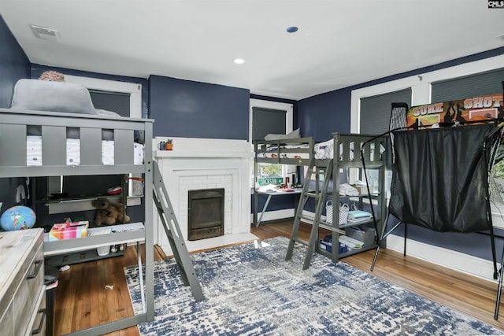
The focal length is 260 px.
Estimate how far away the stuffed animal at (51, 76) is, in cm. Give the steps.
Edge pixels: (38, 77), (64, 80)
True span ≈ 18.7 cm
Span in pixels = √((64 - 38)² + (80 - 77)²) = 26 px
Depth = focal length · true span / span in pixels = 260 · 18.7 / 26 = 187.0 cm
